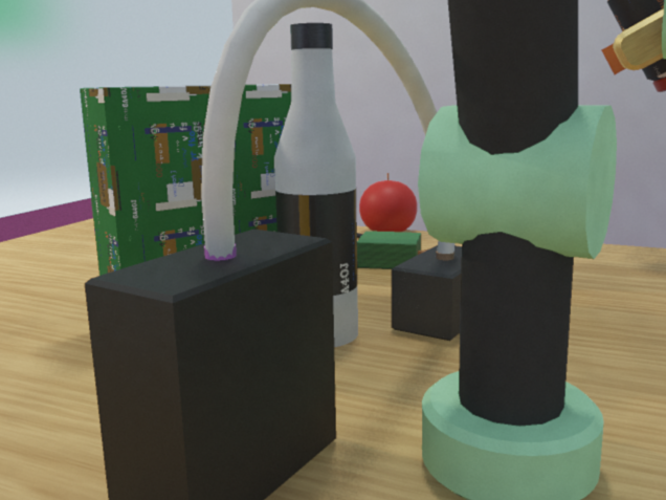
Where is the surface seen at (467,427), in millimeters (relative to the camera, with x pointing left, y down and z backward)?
(-62, 81, -300)

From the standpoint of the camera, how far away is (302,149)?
0.449m

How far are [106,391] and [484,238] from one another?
6.91 inches

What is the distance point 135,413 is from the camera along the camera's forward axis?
268 millimetres

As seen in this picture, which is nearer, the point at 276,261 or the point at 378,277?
the point at 276,261

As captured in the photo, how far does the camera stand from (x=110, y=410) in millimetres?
277

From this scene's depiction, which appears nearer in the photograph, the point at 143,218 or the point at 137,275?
the point at 137,275

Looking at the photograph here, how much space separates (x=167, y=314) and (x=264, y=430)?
0.280 feet

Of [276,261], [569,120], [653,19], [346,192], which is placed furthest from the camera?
[653,19]

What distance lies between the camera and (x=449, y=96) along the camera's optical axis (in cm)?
115.7

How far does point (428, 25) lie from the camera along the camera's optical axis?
1.142m

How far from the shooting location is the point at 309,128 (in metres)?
0.450

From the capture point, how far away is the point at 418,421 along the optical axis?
37.5 cm

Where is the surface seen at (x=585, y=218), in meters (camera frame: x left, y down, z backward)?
(-0.100, -0.012, -0.255)

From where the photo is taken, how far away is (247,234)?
341mm

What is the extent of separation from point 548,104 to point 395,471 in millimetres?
191

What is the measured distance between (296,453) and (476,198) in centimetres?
15.4
